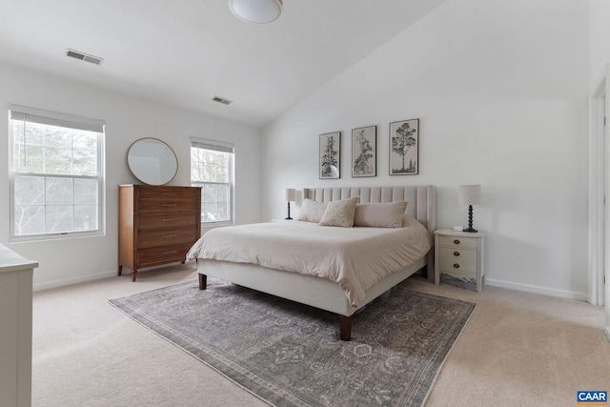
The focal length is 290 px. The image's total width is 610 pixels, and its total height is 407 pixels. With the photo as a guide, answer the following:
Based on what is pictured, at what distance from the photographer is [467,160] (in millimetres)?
3549

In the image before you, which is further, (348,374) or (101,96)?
(101,96)

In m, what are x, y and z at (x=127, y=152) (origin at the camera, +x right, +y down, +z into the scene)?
(-2.39, -0.68, 3.87)

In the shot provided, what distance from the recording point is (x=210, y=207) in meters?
4.96

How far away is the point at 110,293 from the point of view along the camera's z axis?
3145mm

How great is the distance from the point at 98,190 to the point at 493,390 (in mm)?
4395

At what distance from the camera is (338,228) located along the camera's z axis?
3348 millimetres

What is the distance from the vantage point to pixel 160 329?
2.29 m

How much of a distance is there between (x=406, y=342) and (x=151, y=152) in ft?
13.0

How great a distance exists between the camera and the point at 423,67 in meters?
3.85

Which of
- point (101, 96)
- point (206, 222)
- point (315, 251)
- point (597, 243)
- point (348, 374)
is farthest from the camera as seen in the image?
point (206, 222)

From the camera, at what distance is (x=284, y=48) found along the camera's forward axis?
3637 mm

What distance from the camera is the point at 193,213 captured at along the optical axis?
13.7ft

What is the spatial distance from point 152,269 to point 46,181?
1.65m

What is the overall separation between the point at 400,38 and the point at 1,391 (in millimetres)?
4820

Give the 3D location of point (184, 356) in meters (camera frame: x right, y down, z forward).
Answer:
(-0.80, 1.02, 1.90)

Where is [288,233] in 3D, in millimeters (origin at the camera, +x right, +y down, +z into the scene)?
(-161, 285, 2777)

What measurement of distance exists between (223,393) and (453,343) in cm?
158

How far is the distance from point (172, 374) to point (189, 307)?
106 centimetres

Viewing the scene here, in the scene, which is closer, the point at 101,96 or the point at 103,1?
the point at 103,1

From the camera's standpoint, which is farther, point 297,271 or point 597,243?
point 597,243

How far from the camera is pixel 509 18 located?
3252 millimetres

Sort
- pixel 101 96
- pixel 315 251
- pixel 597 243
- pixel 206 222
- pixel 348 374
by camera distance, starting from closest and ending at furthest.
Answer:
pixel 348 374
pixel 315 251
pixel 597 243
pixel 101 96
pixel 206 222
